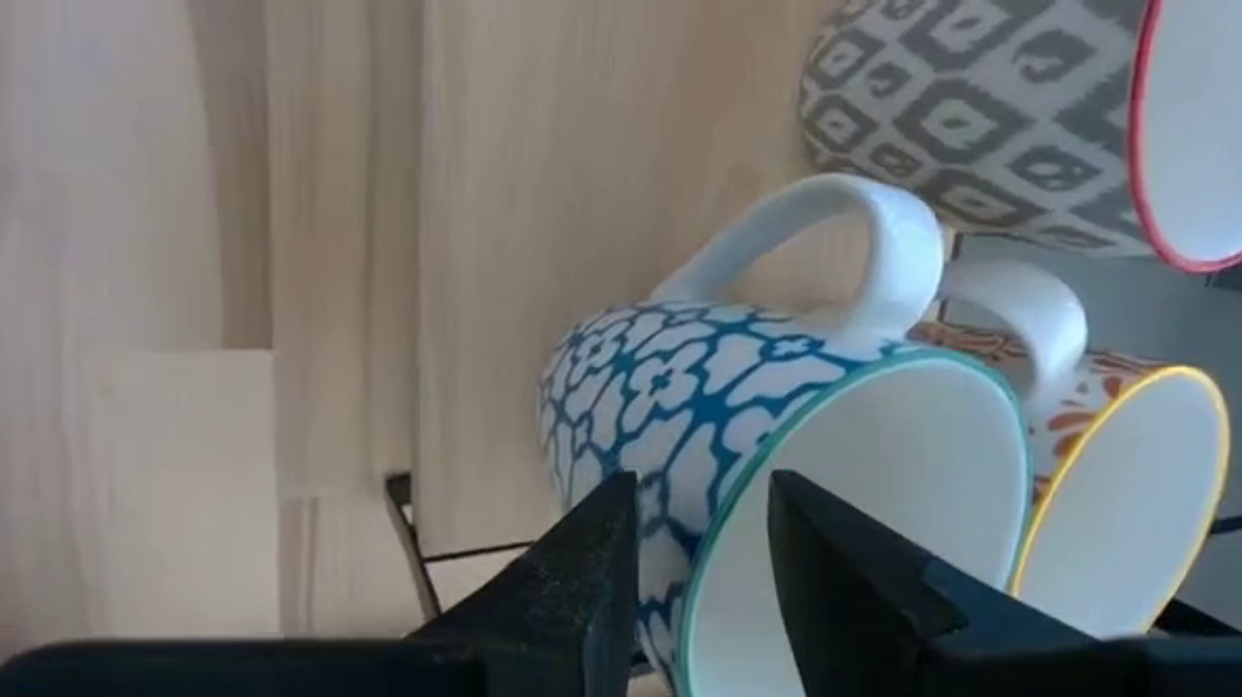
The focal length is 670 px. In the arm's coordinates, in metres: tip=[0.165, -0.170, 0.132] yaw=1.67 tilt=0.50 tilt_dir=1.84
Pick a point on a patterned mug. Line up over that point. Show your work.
Patterned mug: at (1084, 397)
Going straight down, the gripper lands at: (518, 358)
Gap right in the image ≈ 0.106 m
Gap up in the image ≈ 0.001 m
Image right, in the arm's axes = (cos(yaw), sin(yaw)) = (cos(1.67), sin(1.67)) = (-0.099, 0.995)
Image up, in the arm's axes = (-sin(yaw), cos(yaw)) = (-0.995, -0.099)
Move = gap right * image right + gap up * image up = 0.106 * (-0.099, 0.995) + 0.001 * (-0.995, -0.099) = (-0.011, 0.105) m
New position = tip + move = (0.165, -0.170) + (-0.011, 0.105) = (0.154, -0.065) m
Distance to move = sqrt((-0.011)^2 + 0.105^2) = 0.106 m
Lined up to begin with (within 0.02 m)? 0.106 >= 0.02, so no
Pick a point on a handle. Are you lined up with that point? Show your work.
Handle: at (904, 270)
Going straight down, the gripper lands at: (518, 358)
Gap right in the image ≈ 0.037 m
Gap up in the image ≈ 0.033 m
Image right, in the arm's axes = (cos(yaw), sin(yaw)) = (cos(1.67), sin(1.67)) = (-0.099, 0.995)
Image up, in the arm's axes = (-sin(yaw), cos(yaw)) = (-0.995, -0.099)
Move = gap right * image right + gap up * image up = 0.037 * (-0.099, 0.995) + 0.033 * (-0.995, -0.099) = (-0.036, 0.034) m
New position = tip + move = (0.165, -0.170) + (-0.036, 0.034) = (0.129, -0.136) m
Distance to move = sqrt((-0.036)^2 + 0.034^2) = 0.050 m
Lined up (within 0.02 m)? 0.050 >= 0.02, so no
